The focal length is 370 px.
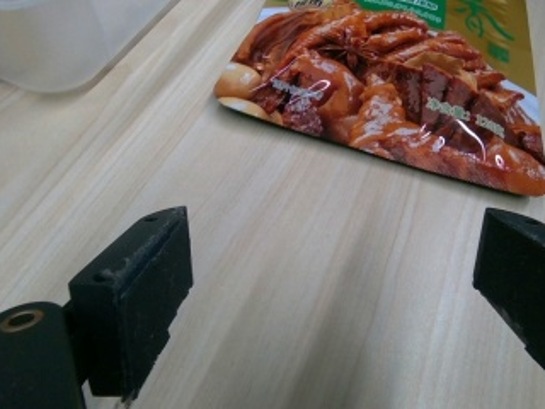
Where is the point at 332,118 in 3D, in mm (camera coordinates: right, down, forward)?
(29, -41, 172)

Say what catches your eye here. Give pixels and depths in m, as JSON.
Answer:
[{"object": "box", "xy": [45, 41], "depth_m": 0.146}]

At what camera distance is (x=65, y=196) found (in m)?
0.153

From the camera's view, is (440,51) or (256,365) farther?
(440,51)

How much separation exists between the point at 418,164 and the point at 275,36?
0.100 m

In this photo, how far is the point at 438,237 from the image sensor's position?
0.505 ft

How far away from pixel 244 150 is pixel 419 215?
8.4 centimetres

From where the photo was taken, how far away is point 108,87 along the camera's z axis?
182 mm

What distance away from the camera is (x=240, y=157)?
16.8 cm

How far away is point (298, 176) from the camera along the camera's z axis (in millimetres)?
165

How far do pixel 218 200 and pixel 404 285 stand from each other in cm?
8.3

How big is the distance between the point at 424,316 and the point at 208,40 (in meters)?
0.174

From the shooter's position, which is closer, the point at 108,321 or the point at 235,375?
the point at 108,321

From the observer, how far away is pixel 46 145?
0.164 meters

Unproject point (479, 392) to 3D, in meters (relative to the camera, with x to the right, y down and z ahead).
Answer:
(0.074, 0.067, 0.125)

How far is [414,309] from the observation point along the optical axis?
13.9 centimetres

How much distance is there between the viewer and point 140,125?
0.173 m

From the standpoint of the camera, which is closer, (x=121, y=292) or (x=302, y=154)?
(x=121, y=292)
